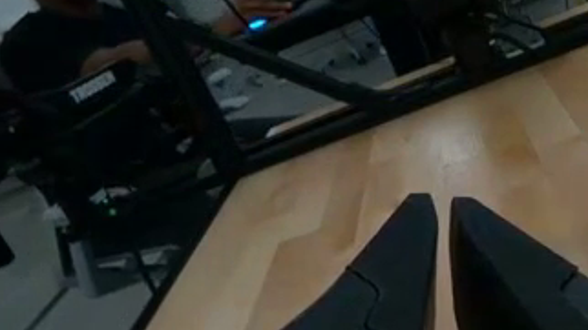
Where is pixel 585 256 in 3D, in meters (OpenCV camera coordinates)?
(0.180, 0.057, 0.352)

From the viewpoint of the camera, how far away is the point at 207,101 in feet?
2.562

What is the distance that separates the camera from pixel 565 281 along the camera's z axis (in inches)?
2.73

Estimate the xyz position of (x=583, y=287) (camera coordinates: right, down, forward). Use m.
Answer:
(0.034, 0.015, 0.068)

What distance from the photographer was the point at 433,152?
60.1cm

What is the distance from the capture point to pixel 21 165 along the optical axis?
34.02 inches

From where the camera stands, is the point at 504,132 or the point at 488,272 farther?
the point at 504,132

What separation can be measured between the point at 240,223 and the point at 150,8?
281 millimetres

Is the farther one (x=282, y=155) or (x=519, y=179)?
(x=282, y=155)

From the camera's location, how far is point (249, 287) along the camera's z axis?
1.781 feet

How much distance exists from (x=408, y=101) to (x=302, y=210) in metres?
0.215

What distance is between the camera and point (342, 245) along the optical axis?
525 mm

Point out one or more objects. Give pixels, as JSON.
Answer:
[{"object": "person", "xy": [70, 20]}]

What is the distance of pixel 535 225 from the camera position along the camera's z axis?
40.6 cm

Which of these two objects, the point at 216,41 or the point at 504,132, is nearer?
the point at 504,132

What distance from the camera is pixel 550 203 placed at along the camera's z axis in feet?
1.373

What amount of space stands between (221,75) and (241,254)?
30.2 cm
